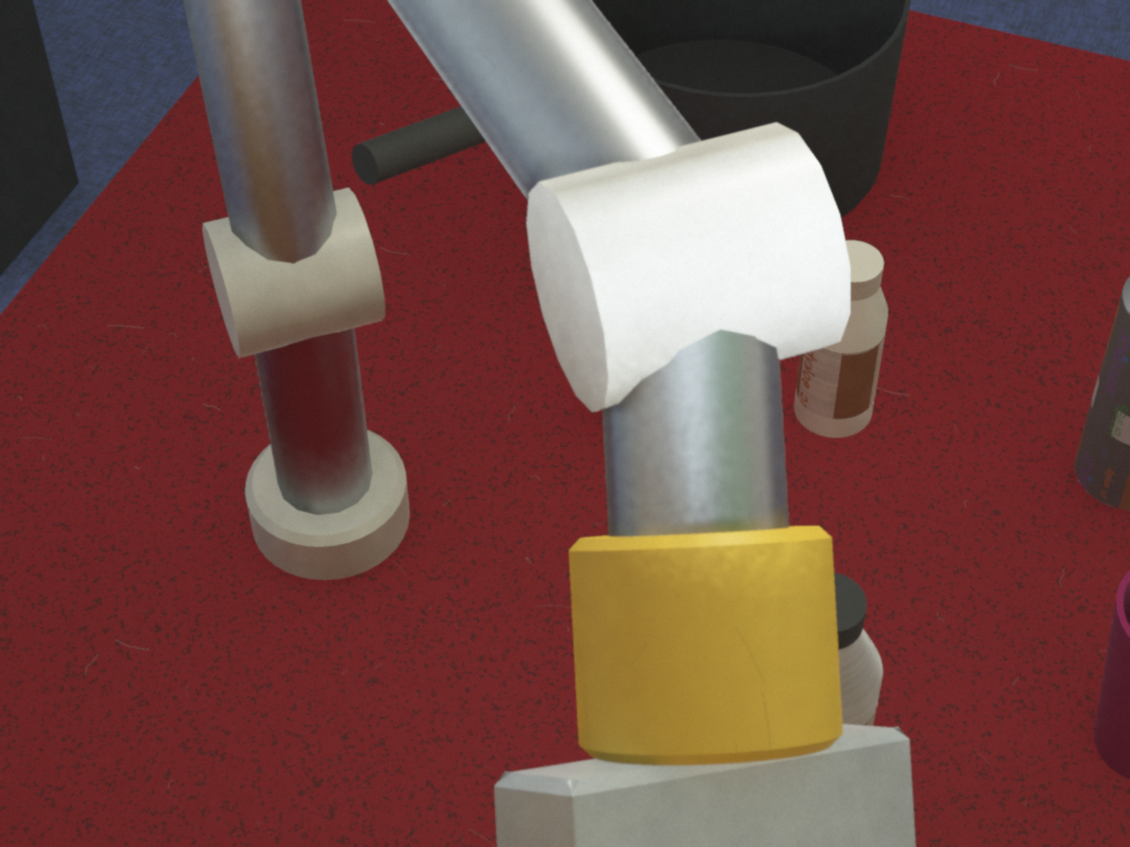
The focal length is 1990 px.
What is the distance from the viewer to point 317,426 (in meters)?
0.94

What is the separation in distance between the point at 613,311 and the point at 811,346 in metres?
0.06

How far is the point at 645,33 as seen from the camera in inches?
49.85

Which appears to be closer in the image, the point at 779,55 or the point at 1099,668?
the point at 1099,668

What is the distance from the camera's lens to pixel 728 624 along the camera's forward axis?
488 millimetres

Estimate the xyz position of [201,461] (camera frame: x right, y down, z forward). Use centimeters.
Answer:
(-19.2, 2.0, 105.7)

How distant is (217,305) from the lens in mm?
1134

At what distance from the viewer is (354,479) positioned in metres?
0.98

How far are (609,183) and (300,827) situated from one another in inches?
19.43

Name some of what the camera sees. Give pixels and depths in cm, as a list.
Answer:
- bottle [850, 362]: 102.1 cm

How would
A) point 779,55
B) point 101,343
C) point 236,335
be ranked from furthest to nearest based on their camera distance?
point 779,55 > point 101,343 > point 236,335

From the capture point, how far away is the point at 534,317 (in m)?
1.13

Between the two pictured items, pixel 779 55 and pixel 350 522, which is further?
pixel 779 55

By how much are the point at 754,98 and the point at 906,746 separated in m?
0.59

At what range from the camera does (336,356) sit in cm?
91.2

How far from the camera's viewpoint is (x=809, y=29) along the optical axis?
1.26m

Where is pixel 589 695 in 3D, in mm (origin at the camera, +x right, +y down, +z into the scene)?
(6, 69, 507)

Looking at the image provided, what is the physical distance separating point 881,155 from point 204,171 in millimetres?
408
